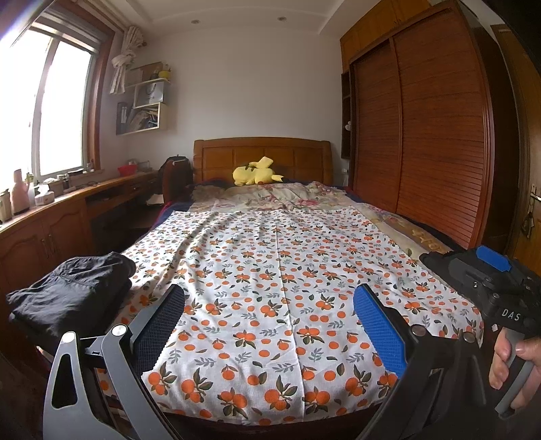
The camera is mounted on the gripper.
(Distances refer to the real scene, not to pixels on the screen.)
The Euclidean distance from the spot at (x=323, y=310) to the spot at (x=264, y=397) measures 0.3m.
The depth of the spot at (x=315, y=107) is 2.0m.
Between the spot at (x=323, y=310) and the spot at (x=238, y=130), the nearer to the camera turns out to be the spot at (x=323, y=310).
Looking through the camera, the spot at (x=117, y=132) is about 1.6m away.
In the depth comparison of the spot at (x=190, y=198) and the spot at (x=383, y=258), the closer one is the spot at (x=383, y=258).
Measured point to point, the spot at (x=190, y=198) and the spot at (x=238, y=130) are 1.0m apart.
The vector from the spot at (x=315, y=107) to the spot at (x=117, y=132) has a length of 2.2m.
